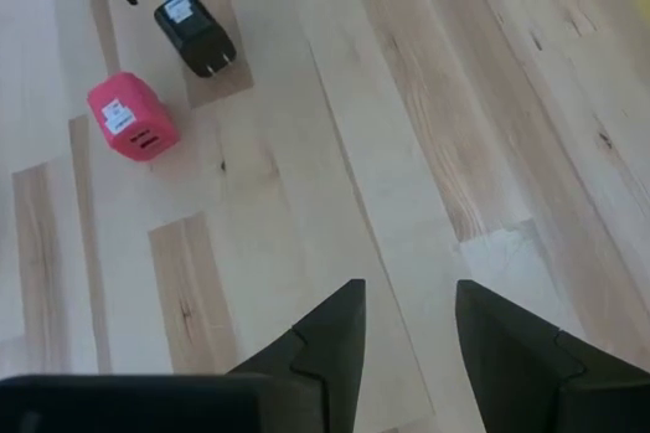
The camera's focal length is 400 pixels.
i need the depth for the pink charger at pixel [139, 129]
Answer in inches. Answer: 9.5
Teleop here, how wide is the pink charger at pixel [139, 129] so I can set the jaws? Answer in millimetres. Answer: 38
